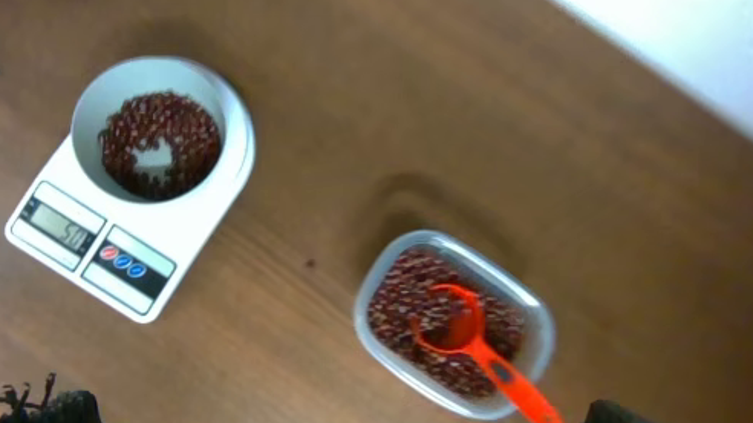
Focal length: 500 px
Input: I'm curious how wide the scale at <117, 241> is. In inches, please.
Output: 5.4 in
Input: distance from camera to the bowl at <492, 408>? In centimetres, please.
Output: 40.1 cm
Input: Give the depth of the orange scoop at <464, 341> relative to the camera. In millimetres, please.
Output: 426 mm
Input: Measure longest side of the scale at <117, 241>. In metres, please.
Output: 0.224 m
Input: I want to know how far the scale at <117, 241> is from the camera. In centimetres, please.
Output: 43.8 cm
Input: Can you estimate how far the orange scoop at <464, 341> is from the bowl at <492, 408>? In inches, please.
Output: 2.3 in
